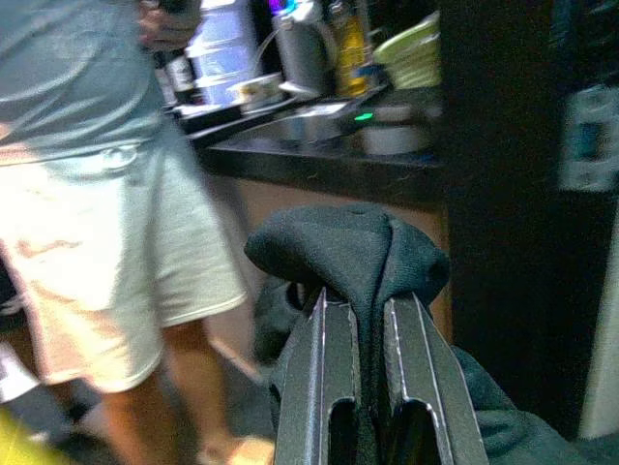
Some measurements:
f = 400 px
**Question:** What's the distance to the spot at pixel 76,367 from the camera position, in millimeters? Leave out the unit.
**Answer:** 697

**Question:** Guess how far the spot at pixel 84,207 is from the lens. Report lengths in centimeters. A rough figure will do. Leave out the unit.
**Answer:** 60

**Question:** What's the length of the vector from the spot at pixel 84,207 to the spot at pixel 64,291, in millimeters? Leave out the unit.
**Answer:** 137

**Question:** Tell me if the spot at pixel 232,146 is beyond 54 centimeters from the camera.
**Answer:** Yep.

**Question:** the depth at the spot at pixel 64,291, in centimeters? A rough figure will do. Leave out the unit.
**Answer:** 62

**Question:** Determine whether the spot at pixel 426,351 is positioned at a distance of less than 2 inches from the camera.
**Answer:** Nope.

